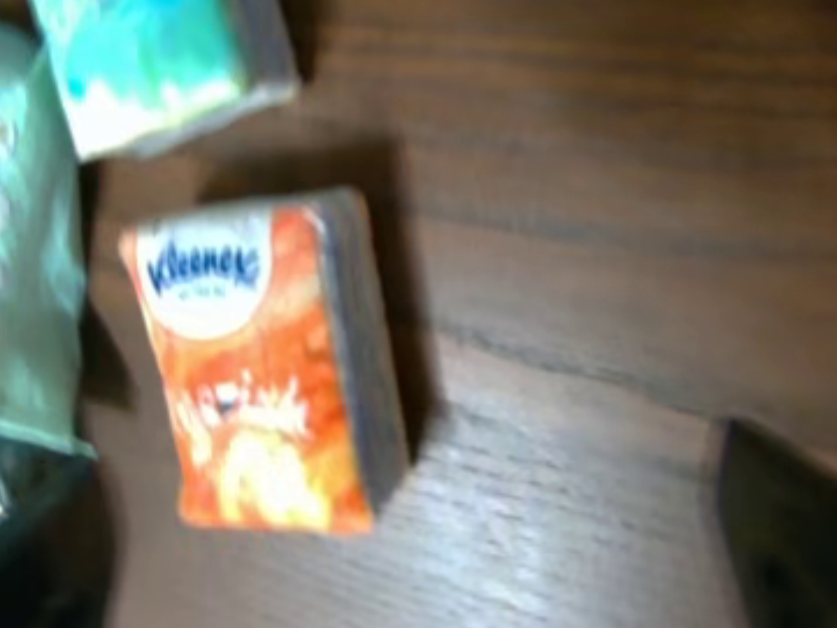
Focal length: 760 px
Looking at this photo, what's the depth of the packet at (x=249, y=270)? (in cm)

Approx. 15.7 cm

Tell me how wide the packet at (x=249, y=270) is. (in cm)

Approx. 5.0 cm

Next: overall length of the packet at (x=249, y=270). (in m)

Approx. 0.073 m

